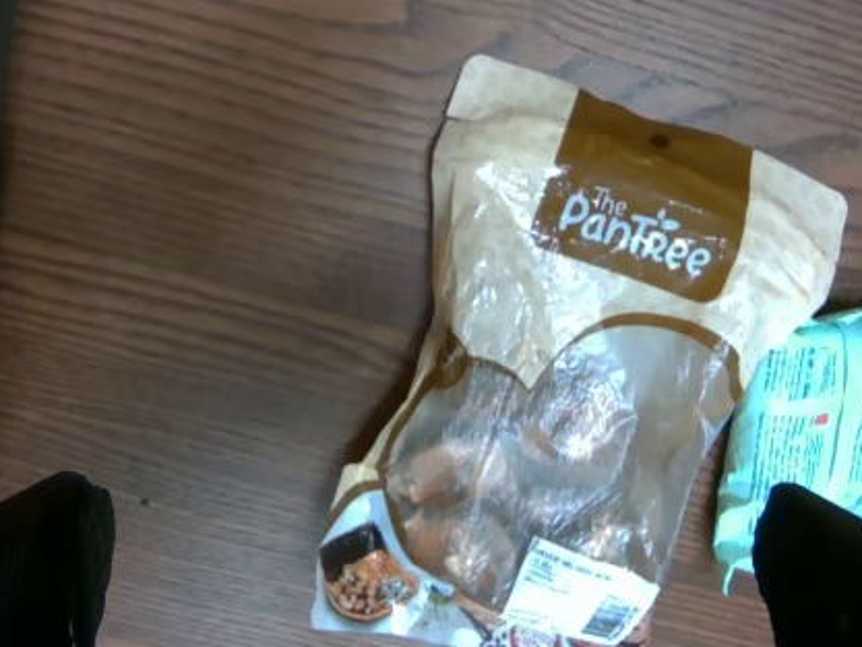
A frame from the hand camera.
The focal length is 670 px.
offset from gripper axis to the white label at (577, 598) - Right: 5.7 centimeters, then down: 14.5 centimeters
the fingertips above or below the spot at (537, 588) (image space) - Above
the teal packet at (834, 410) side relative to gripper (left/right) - Right
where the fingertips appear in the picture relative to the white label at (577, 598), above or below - Above
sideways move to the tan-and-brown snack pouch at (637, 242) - Right: 7.4 centimeters
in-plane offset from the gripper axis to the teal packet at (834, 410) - Right: 15.6 centimeters, then down: 8.5 centimeters
